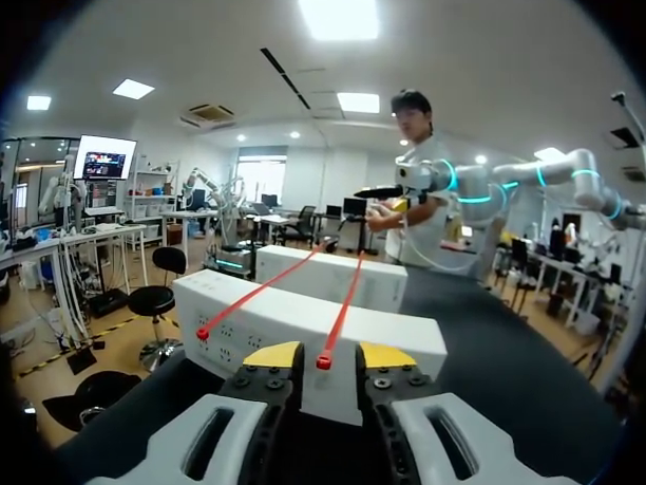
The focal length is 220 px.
Find the distance between the spot at column 393, row 74 and the camera.
A) 1.99 m
B) 0.54 m
C) 1.29 m
D) 0.84 m
A) 1.99 m
What distance separates the spot at column 325, row 197 from the camera?
A) 5.40 m
B) 2.88 m
A) 5.40 m
How far does the spot at column 297, row 115 lie from the point of view of this shot?
A) 3.61 m
B) 6.02 m
A) 3.61 m
Estimate the distance from the camera to the spot at column 232, row 88.
A) 1.19 m
B) 2.49 m
B) 2.49 m
Guess how far the spot at column 147, row 242 is from the lens.
A) 7.36 m
B) 0.79 m
C) 1.67 m
D) 3.50 m
D) 3.50 m
Compare the spot at column 155, row 360 with the spot at column 265, row 192: which one is closer to the camera?
A) the spot at column 155, row 360
B) the spot at column 265, row 192
A) the spot at column 155, row 360
